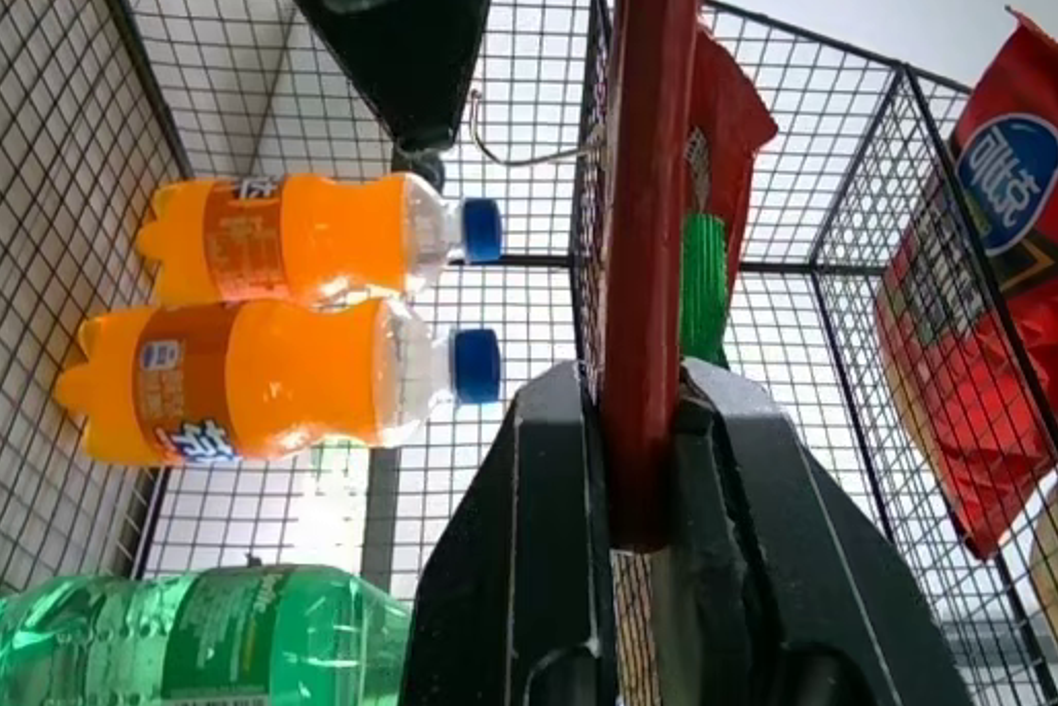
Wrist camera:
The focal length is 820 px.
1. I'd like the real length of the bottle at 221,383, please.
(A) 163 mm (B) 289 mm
A
